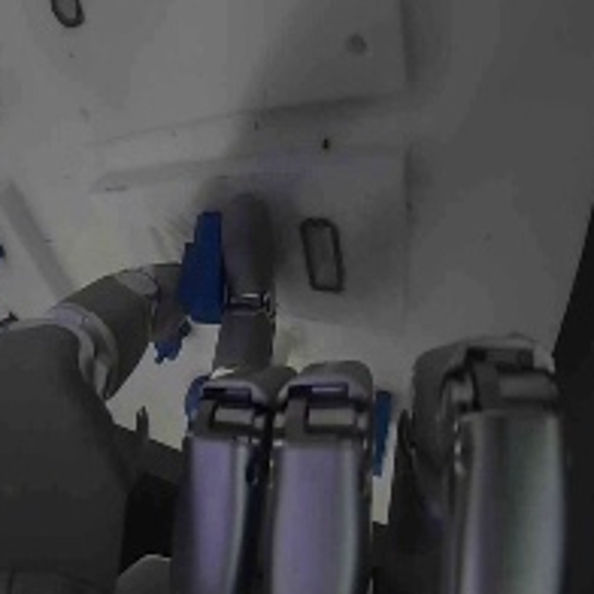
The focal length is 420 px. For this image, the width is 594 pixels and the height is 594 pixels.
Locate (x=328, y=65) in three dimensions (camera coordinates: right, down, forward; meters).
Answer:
(0.009, -0.044, 0.096)

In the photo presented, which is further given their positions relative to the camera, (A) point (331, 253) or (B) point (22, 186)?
(B) point (22, 186)

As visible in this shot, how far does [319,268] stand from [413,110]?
0.050 m

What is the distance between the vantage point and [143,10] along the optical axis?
0.319ft

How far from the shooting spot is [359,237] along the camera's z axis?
0.124 meters

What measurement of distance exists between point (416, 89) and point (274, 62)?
36 millimetres

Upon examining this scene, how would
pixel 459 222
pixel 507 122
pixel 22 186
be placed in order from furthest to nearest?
pixel 22 186
pixel 459 222
pixel 507 122

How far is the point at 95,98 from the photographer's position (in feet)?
0.393

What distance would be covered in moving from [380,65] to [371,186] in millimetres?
28

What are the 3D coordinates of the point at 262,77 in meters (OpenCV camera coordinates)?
(-0.007, -0.045, 0.103)

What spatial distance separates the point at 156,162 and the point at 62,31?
1.96 inches

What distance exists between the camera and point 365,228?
0.399 feet

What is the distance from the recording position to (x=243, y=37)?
0.097 metres

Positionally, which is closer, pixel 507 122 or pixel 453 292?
pixel 507 122

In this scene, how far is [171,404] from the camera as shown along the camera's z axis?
0.872 ft

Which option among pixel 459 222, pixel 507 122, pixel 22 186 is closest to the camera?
pixel 507 122

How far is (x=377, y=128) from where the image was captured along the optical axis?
11.1 cm

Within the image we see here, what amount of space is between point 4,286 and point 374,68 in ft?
0.802

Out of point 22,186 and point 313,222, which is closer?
point 313,222

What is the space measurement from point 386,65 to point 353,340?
0.091 m

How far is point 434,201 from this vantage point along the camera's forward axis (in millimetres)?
118

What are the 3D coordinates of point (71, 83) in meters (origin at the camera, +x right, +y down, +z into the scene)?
(-0.072, -0.059, 0.118)

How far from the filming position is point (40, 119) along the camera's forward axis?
143 millimetres
